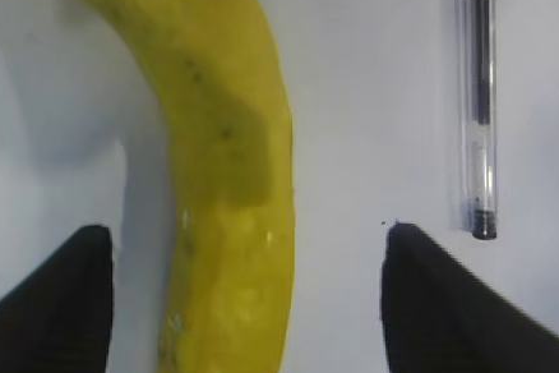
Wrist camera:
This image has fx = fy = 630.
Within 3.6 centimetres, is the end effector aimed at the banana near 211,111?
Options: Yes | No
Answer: Yes
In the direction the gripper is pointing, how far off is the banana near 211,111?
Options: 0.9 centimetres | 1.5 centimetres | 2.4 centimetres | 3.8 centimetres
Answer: 3.8 centimetres
